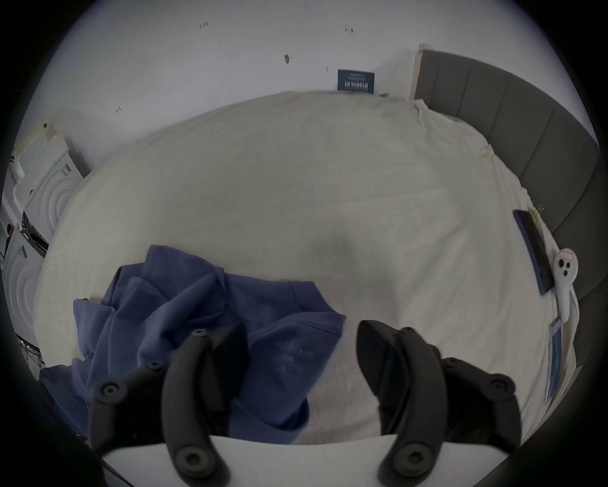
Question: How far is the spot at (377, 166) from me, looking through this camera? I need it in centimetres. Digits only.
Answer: 23.0

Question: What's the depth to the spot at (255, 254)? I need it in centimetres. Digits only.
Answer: 16.9

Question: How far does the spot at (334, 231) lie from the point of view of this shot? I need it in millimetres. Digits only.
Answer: 177

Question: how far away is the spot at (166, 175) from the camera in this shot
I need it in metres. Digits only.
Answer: 0.268

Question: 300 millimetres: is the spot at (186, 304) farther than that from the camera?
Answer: no

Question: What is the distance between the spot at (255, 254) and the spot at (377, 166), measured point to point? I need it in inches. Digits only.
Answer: 8.0

